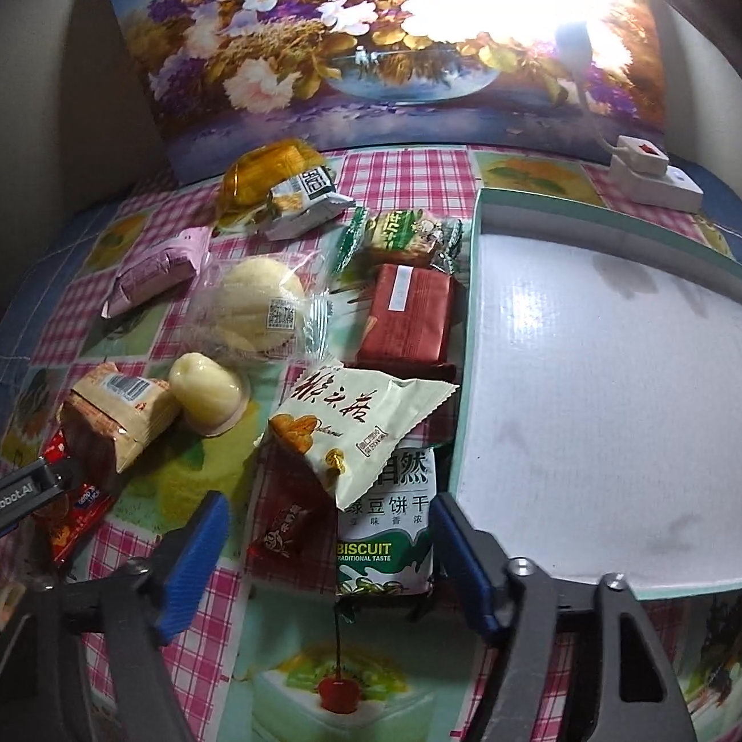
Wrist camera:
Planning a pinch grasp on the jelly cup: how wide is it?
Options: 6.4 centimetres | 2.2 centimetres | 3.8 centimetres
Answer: 3.8 centimetres
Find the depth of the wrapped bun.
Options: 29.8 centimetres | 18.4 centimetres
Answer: 18.4 centimetres
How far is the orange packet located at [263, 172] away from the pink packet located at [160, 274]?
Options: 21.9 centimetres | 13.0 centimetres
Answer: 13.0 centimetres
